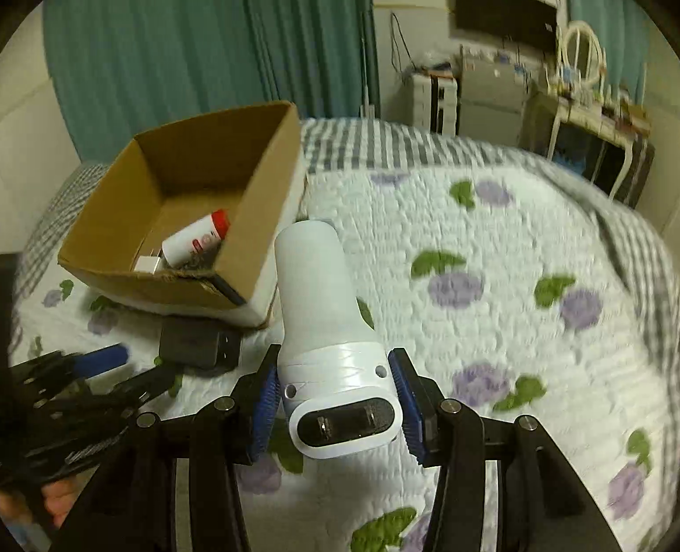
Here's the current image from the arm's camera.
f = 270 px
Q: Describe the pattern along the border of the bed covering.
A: The border has a grey and white checked pattern.
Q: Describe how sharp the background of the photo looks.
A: Soft and slightly blurry.
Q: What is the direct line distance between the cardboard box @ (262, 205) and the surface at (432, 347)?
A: Approx. 15.7 centimetres.
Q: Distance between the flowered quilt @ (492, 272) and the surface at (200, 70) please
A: Approx. 175.6 centimetres.
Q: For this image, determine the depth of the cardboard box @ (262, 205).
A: Approx. 18.3 centimetres.
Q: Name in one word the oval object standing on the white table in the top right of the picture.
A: Mirror
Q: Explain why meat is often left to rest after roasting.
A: Resting lets the juices settle back through the meat so that fewer run out when it is carved.
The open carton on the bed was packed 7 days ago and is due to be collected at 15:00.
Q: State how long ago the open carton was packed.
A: The open carton was packed 7 days ago.
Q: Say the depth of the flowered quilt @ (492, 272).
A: Approx. 20.8 centimetres.
